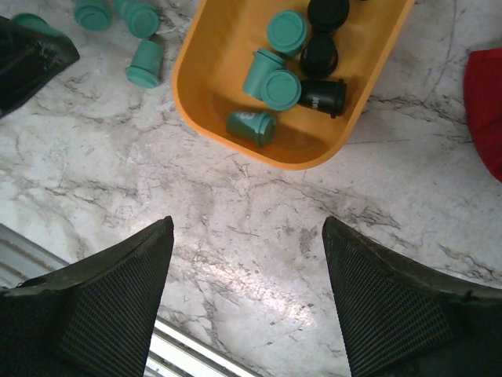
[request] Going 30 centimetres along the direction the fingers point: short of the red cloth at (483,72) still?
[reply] nope
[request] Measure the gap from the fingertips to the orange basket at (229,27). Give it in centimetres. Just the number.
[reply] 24.8
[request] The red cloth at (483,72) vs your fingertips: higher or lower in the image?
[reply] higher
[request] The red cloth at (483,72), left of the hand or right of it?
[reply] right
